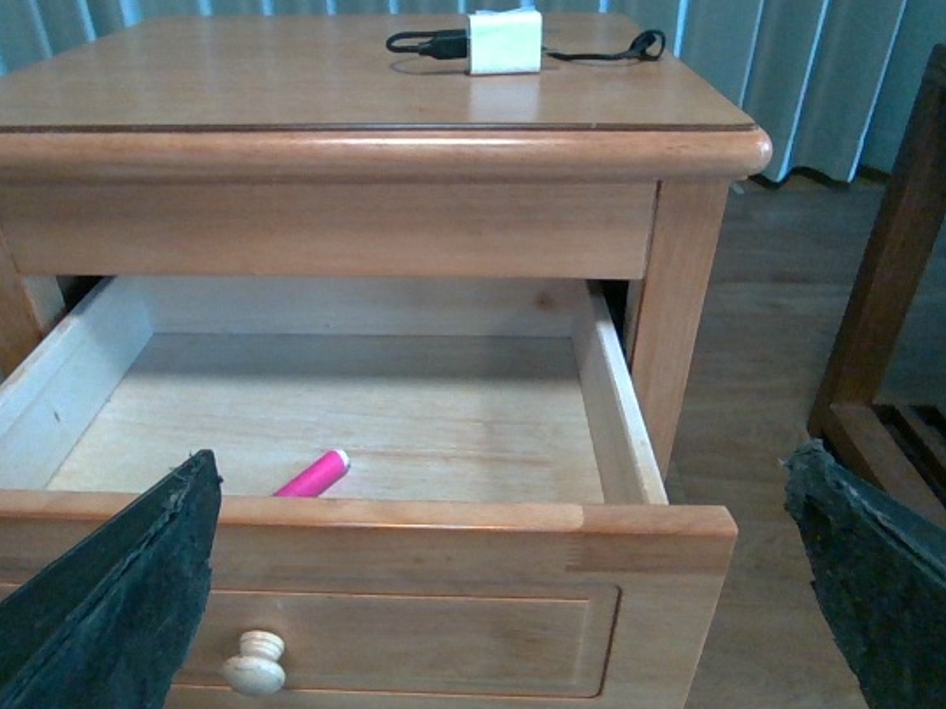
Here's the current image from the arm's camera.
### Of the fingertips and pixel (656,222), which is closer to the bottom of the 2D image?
the fingertips

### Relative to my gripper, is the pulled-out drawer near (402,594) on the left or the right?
left

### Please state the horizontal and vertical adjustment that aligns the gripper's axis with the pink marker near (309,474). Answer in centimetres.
8.3 centimetres to the left; 21.6 centimetres down

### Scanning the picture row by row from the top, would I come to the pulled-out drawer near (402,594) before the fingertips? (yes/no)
no

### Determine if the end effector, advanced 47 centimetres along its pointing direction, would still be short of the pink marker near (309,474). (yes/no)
no

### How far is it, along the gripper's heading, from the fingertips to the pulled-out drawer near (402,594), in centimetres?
10.7 centimetres

